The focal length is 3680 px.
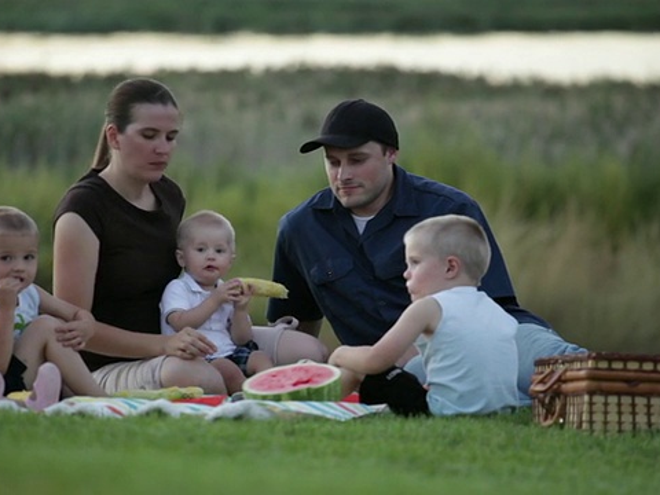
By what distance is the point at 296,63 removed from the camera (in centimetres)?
5153

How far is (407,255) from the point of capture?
60.3 feet

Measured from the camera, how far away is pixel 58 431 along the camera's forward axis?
15.5m

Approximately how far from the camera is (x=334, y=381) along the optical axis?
18.3m

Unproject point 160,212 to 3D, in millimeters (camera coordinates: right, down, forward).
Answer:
(-957, -198, 20714)

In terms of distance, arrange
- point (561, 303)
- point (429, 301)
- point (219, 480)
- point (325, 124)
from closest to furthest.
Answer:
1. point (219, 480)
2. point (429, 301)
3. point (325, 124)
4. point (561, 303)

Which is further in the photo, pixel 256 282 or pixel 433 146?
pixel 433 146

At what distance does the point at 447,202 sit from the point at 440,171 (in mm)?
20489

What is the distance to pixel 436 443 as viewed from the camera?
1581cm

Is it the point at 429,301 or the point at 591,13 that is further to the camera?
the point at 591,13

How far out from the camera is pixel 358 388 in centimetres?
1941

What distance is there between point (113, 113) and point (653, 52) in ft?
97.6

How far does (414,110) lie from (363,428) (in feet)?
97.6

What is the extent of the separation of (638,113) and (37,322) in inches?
1148

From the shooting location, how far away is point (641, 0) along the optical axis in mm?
51397

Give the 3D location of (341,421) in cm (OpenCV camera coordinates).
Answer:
(5, 81, 1719)

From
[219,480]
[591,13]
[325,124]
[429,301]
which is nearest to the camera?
[219,480]

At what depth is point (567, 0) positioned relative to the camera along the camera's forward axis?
52173 millimetres

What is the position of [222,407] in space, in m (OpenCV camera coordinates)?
(-0.49, 0.73, 16.78)

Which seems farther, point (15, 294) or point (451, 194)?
point (451, 194)

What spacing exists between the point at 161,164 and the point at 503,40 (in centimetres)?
3126

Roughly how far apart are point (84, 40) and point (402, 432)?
35675 millimetres

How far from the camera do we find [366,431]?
53.7 feet
